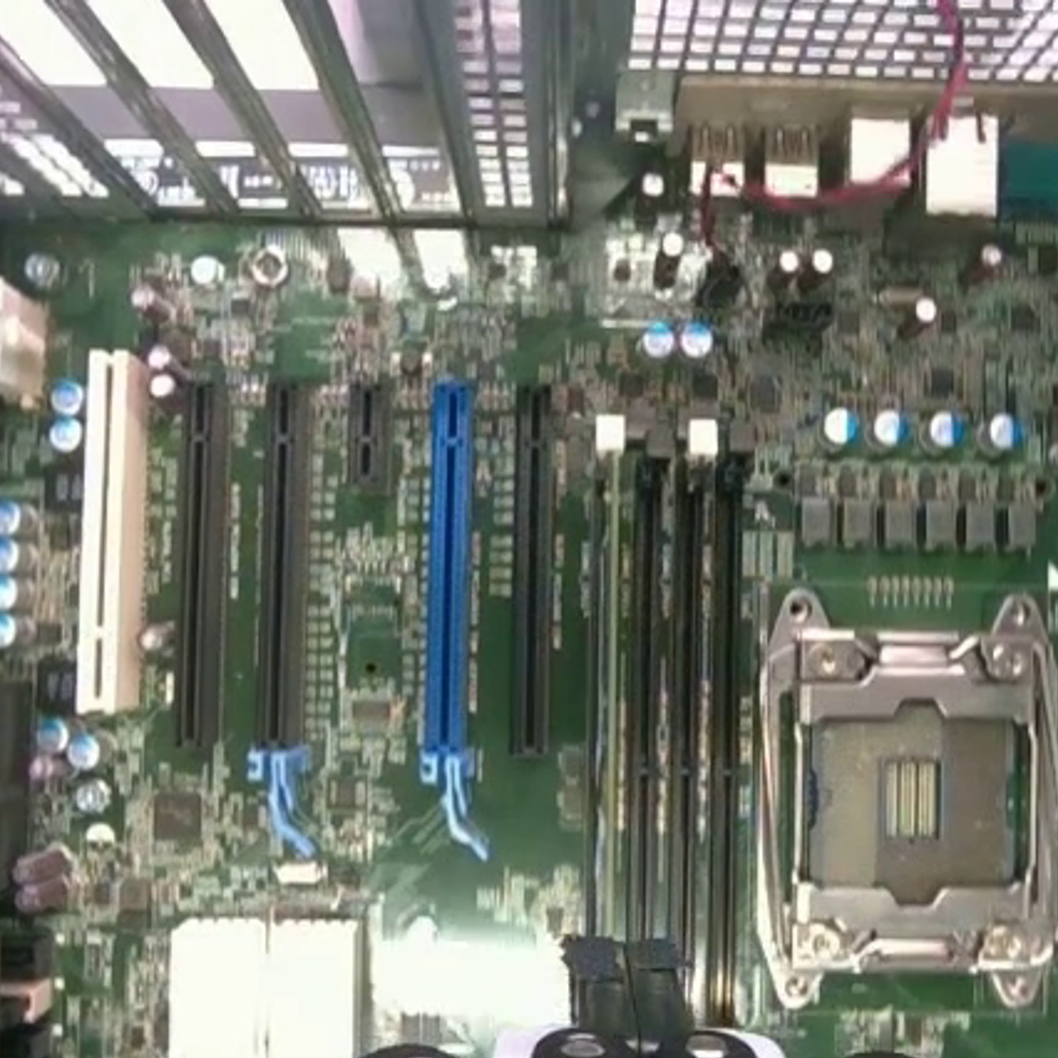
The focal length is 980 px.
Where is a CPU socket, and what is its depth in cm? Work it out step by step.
Location: (910, 776)
Opposite edges: (916, 632), (916, 972)
Size in pixels = 972 - 632 = 340 px
Physical size ≈ 8.4 cm
Distance from the camera = focal length * physical size / size in pixels = 980 * 8.4 / 340 = 24.2 cm
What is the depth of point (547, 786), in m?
0.244
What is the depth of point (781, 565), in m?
0.247
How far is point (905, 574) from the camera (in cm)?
24.7
